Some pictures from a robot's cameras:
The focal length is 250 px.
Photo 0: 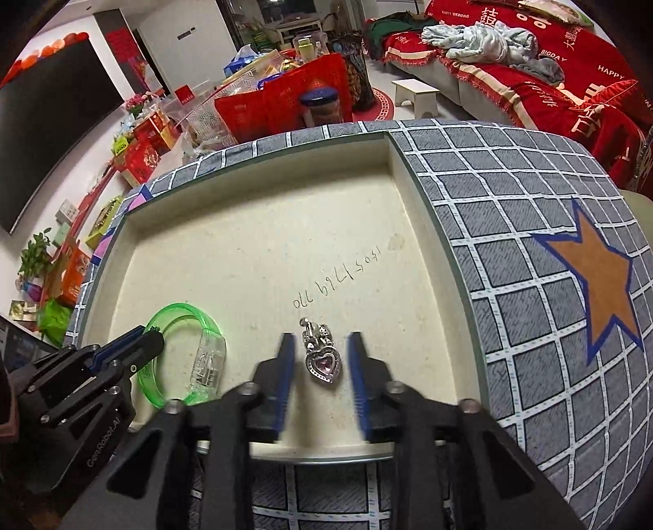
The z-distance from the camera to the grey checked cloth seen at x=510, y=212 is 6 in.
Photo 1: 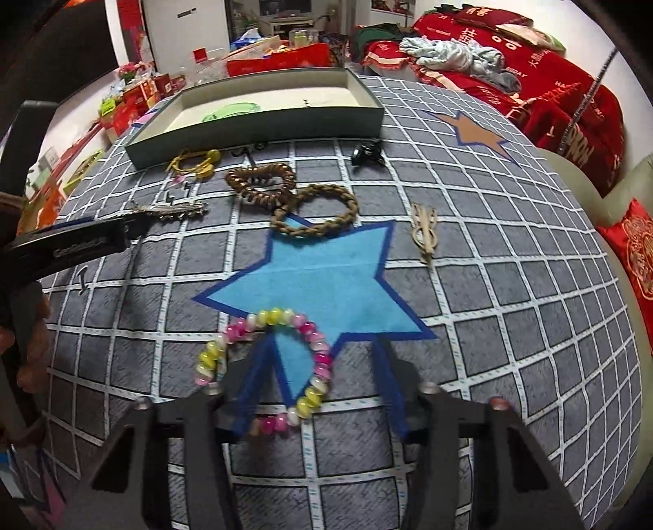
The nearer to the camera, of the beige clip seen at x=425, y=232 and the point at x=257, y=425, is the point at x=257, y=425.
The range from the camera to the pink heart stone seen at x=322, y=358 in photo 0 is 5 in.
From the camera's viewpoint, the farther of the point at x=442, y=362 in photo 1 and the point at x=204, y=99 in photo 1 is the point at x=204, y=99 in photo 1.
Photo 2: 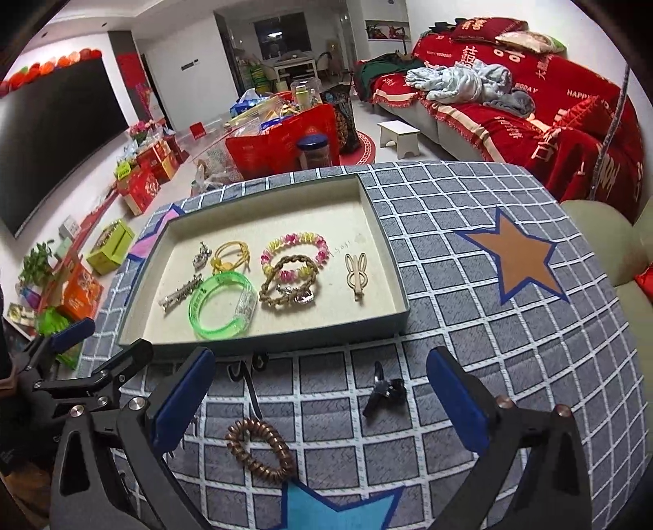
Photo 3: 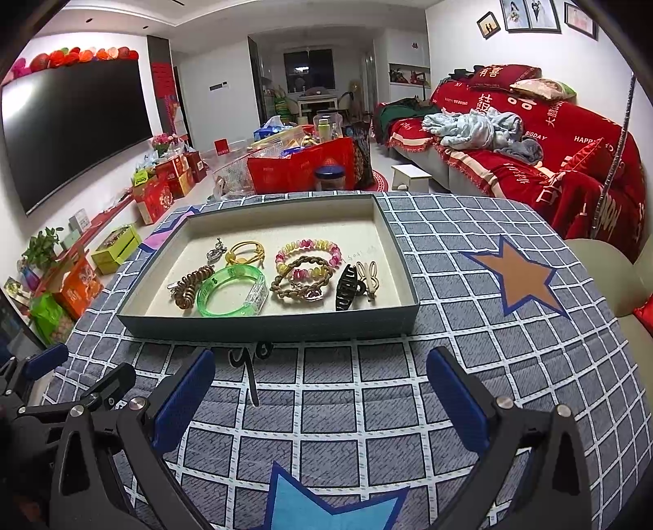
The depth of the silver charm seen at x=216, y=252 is 12 in.
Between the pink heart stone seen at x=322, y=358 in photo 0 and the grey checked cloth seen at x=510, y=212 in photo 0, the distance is 7 in.
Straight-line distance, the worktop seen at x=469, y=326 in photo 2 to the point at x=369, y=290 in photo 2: 4 in.
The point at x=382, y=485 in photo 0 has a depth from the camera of 4 in.
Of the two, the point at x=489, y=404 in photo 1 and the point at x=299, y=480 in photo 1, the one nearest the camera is the point at x=489, y=404 in photo 1.
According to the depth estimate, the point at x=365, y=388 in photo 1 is 5 in from the camera.
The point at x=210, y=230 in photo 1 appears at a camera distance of 7 in.
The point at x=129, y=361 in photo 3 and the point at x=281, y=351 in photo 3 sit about 7 in from each other.
